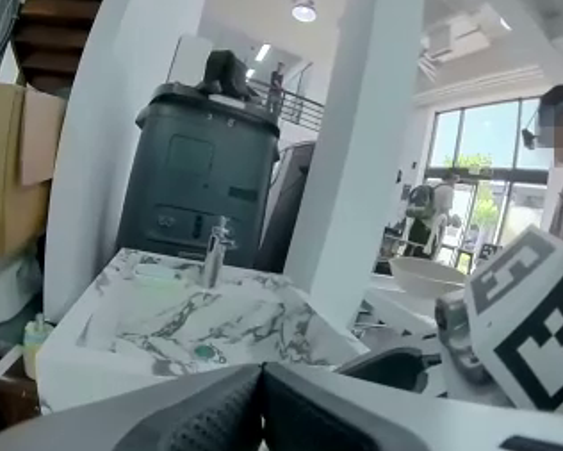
In this image, the depth of the point at column 32, row 75 is roughly 1767 mm.
In this image, the depth of the point at column 344, row 264 is roughly 824 mm.
In this image, the depth of the point at column 419, row 102 is roughly 6174 mm.
